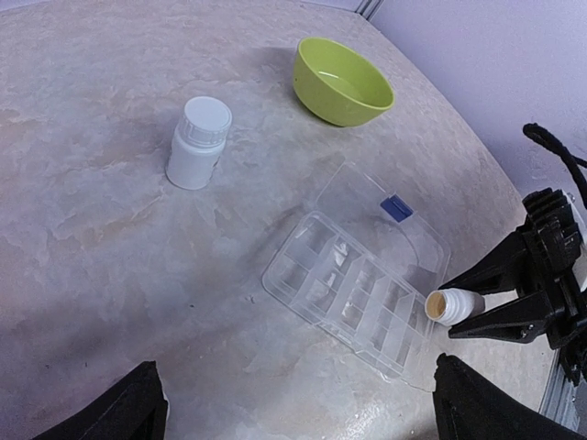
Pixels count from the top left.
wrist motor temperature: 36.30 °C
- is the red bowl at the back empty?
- The bowl at the back is green, not red, and it looks empty.
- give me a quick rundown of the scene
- A clear compartment box with its lid open sits on a grey marbled tabletop, with a green bowl and a capped white bottle nearby. On the right, a black gripper is holding a small bottle with an open, white threaded neck near the box. Dark finger tips also show at the bottom edge of the view.
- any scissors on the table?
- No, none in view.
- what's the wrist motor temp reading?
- The wrist motor temperature reads 36.30 °C.
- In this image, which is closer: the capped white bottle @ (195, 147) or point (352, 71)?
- It looks like the capped white bottle @ (195, 147) is nearer.
